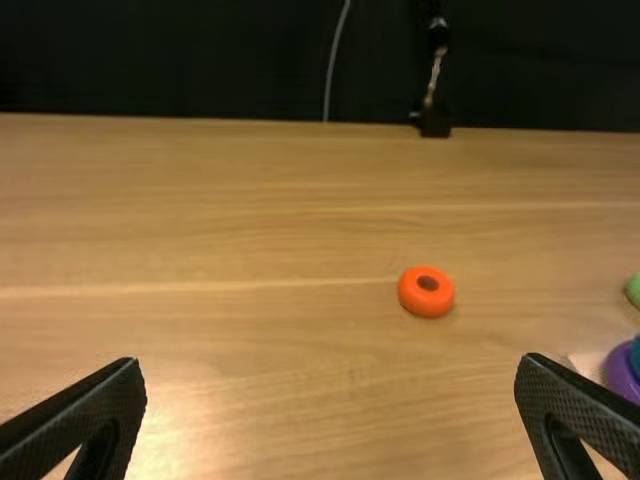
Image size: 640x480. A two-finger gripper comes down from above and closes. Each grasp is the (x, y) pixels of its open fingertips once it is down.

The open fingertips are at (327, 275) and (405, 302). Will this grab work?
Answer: No

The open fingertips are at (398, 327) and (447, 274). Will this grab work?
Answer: Yes

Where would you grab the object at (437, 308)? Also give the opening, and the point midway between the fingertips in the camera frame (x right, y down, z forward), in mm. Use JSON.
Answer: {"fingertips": [[383, 283], [464, 312]], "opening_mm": 64, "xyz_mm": [78, 47, 304]}

